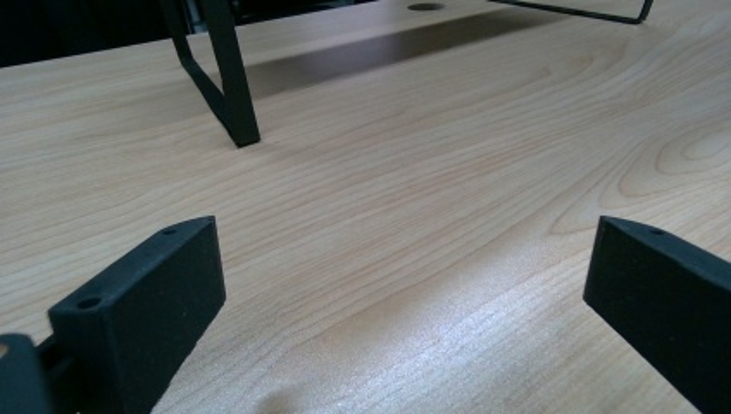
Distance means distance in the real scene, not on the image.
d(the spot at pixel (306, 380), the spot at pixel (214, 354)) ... 43 millimeters
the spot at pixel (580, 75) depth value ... 388 millimeters
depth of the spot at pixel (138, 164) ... 286 millimeters
